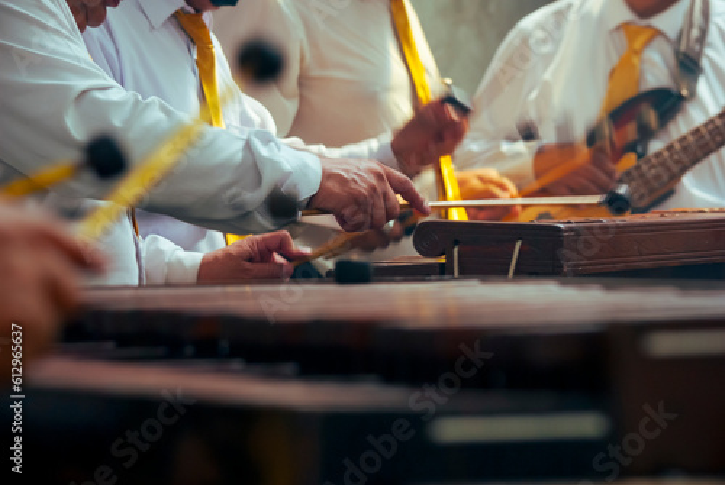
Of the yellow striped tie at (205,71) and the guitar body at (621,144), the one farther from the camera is the guitar body.
